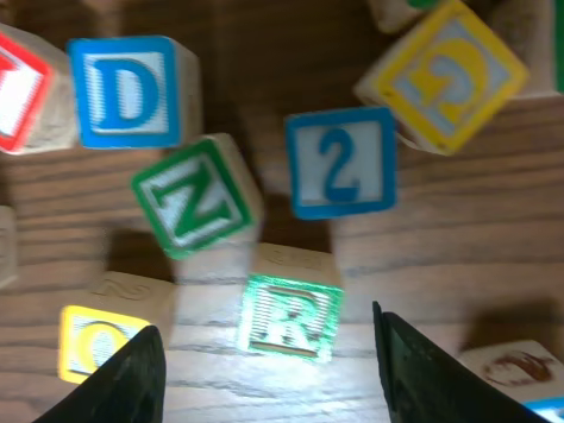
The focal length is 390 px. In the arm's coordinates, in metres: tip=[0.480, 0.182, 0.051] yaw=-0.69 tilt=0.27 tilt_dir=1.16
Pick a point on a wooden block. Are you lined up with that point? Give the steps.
Wooden block: at (447, 76)
Where the gripper would land: (266, 310)
Error right in the picture ≈ 0.048 m
Error up in the picture ≈ 0.069 m
Picture right, in the arm's axes = (cos(yaw), sin(yaw)) = (cos(-0.69), sin(-0.69)) = (0.771, -0.637)
Picture up, in the arm's axes = (-sin(yaw), cos(yaw)) = (0.637, 0.771)
Move = error right × picture right + error up × picture up = 0.048 × (0.771, -0.637) + 0.069 × (0.637, 0.771) = (0.081, 0.023) m
Target = tip + move = (0.480, 0.182) + (0.081, 0.023) = (0.561, 0.205) m
Length of the move = √(0.081² + 0.023²) = 0.084 m
Lined up (within 0.02 m)? 0.084 ≥ 0.02, so no
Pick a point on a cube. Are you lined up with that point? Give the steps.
Cube: at (342, 141)
Where the gripper would land: (266, 310)
Error right in the picture ≈ 0.021 m
Error up in the picture ≈ 0.052 m
Picture right, in the arm's axes = (cos(yaw), sin(yaw)) = (cos(-0.69), sin(-0.69)) = (0.771, -0.637)
Picture up, in the arm's axes = (-sin(yaw), cos(yaw)) = (0.637, 0.771)
Move = error right × picture right + error up × picture up = 0.021 × (0.771, -0.637) + 0.052 × (0.637, 0.771) = (0.049, 0.027) m
Target = tip + move = (0.480, 0.182) + (0.049, 0.027) = (0.529, 0.209) m
Length of the move = √(0.049² + 0.027²) = 0.056 m
Lined up (within 0.02 m)? 0.056 ≥ 0.02, so no
